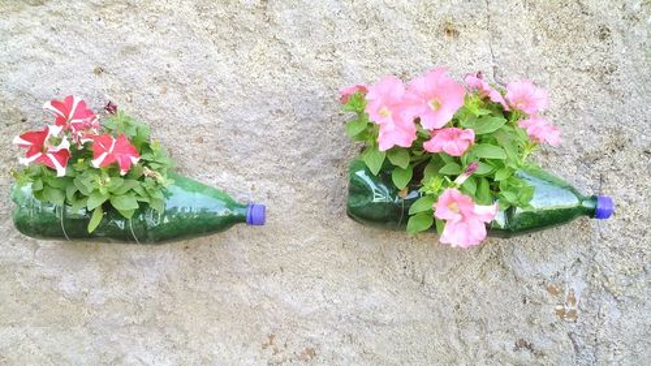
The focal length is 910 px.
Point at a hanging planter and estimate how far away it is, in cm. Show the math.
Position in the image: (456, 159)
Edge pixels: (346, 130), (609, 198)
Size in the image = √((609 - 346)² + (198 - 130)²) = 272 px
Physical size ≈ 33.6 cm
Depth = focal length · physical size / size in the image = 910 · 33.6 / 272 = 112.4 cm
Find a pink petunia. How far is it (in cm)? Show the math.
Position in the image: (462, 218)
Edge pixels: (439, 198), (484, 237)
Size in the image = √((484 - 439)² + (237 - 198)²) = 60 px
Physical size ≈ 7.0 cm
Depth = focal length · physical size / size in the image = 910 · 7.0 / 60 = 106.2 cm
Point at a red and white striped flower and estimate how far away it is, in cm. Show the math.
Position in the image: (46, 149)
Edge pixels: (16, 137), (69, 158)
Size in the image = √((69 - 16)² + (158 - 137)²) = 57 px
Physical size ≈ 6.9 cm
Depth = focal length · physical size / size in the image = 910 · 6.9 / 57 = 110.2 cm
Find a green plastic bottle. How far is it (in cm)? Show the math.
Position in the image: (507, 223)
Edge pixels: (348, 197), (613, 207)
Size in the image = √((613 - 348)² + (207 - 197)²) = 265 px
Physical size ≈ 34.2 cm
Depth = focal length · physical size / size in the image = 910 · 34.2 / 265 = 117.4 cm
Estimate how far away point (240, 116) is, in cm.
124.6
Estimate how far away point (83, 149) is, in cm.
114.0
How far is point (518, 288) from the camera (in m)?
1.28
